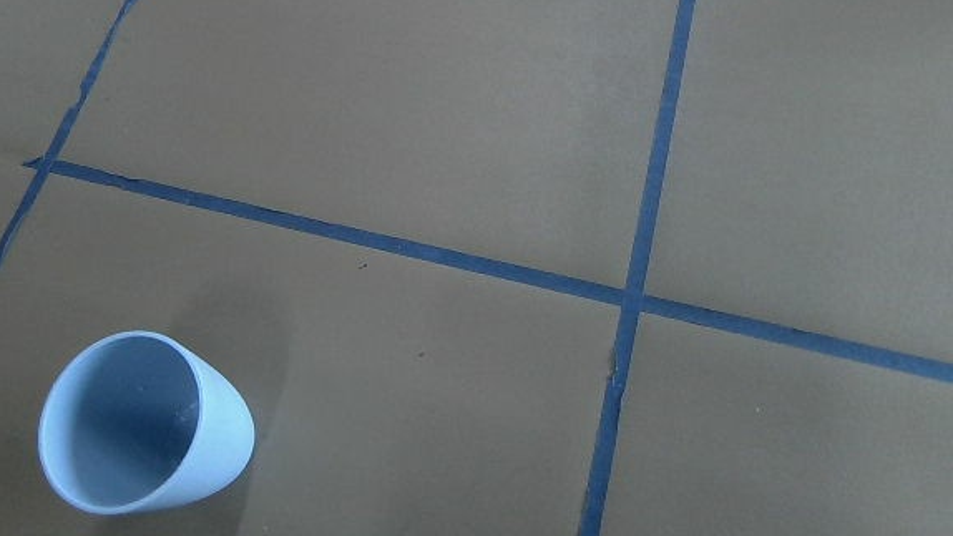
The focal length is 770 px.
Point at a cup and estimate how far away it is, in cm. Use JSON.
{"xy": [146, 430], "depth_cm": 43.0}
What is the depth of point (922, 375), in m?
0.401
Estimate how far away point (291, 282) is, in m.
0.470
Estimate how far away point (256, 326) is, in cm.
46.1
